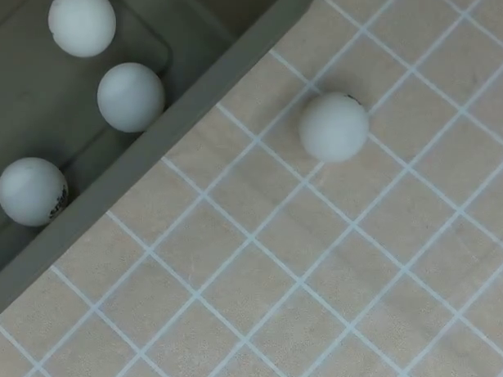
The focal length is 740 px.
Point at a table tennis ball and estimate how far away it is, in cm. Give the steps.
Location: (332, 123)
Endpoints: (298, 127), (368, 127)
Apparent size = 368 - 298 = 70 px
Actual size ~ 4.0 cm
Depth = focal length * actual size / apparent size = 740 * 4.0 / 70 = 42.3 cm
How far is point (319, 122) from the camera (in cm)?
42.6
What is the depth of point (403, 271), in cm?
43.7
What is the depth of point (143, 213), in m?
0.452
